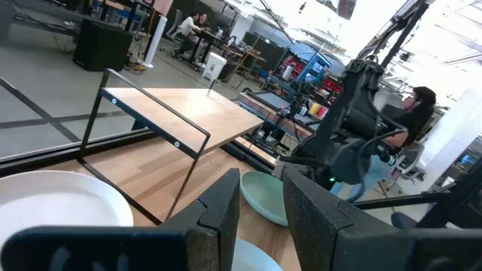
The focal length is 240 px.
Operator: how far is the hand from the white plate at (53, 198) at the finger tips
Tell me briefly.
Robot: Roughly 14.9 in.
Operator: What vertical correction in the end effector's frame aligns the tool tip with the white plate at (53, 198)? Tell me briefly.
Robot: You'd move 5.8 in down.
